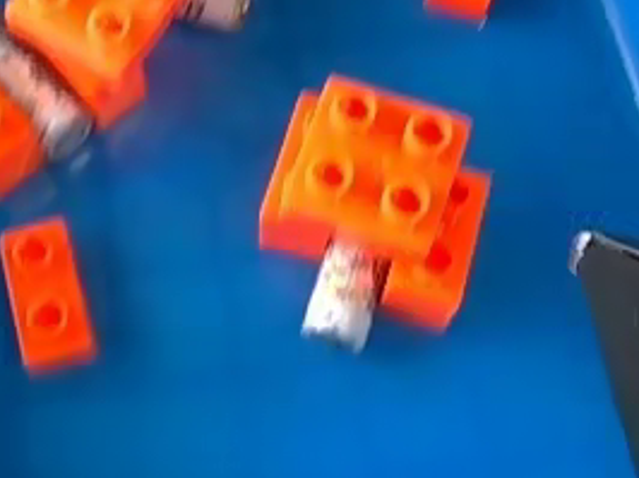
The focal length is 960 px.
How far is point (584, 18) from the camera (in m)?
0.229
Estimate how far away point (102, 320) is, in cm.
20.8
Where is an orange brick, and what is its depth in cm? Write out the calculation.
Position in the image: (46, 294)
Opposite edges: (28, 226), (63, 366)
Size in the image = sqrt((63 - 28)**2 + (366 - 226)**2) = 144 px
True size ~ 3.1 cm
Depth = focal length * true size / size in the image = 960 * 3.1 / 144 = 20.7 cm
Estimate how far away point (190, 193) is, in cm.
21.8
